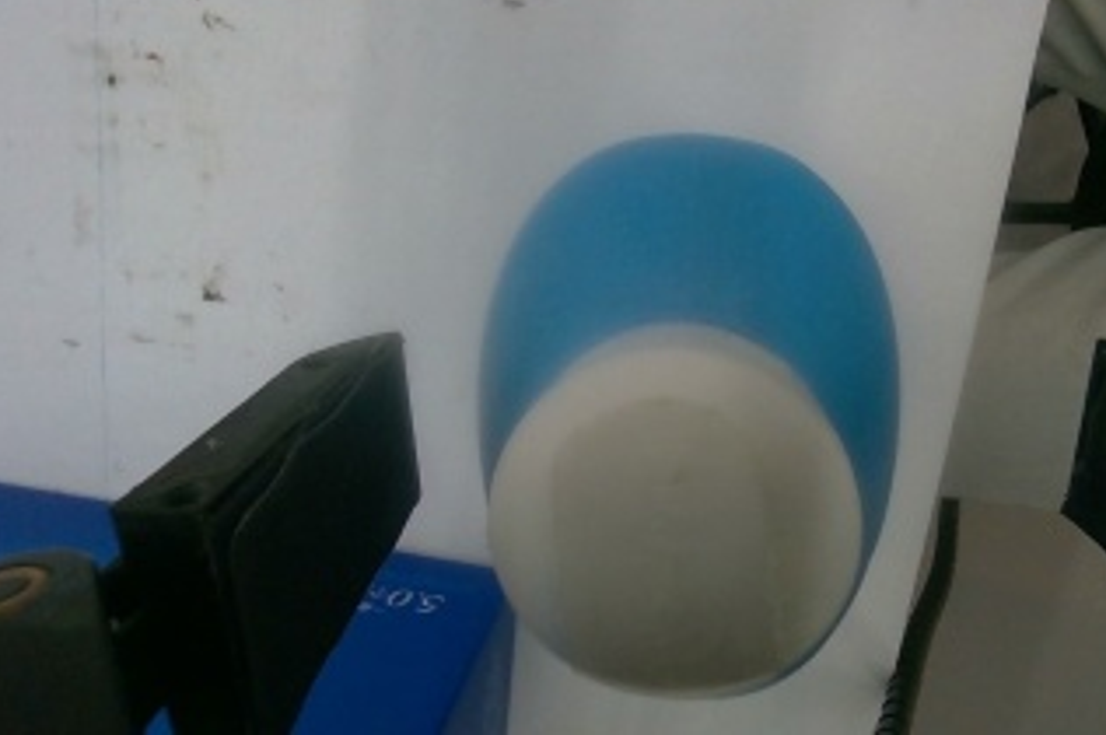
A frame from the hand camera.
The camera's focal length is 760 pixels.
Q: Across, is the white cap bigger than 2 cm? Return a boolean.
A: true
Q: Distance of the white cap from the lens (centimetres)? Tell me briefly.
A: Somewhere near 6.1 cm.
